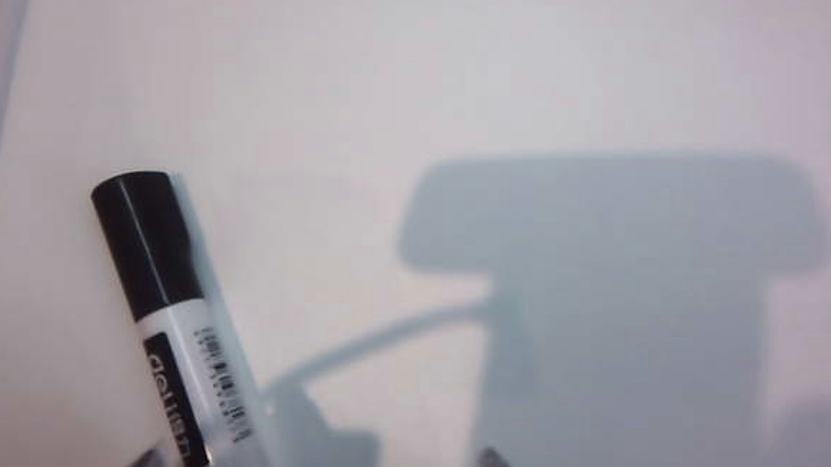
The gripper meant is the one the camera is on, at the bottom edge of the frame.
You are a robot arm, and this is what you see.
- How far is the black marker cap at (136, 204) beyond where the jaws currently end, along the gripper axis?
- roughly 5.5 centimetres
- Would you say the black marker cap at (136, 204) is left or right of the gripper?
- left
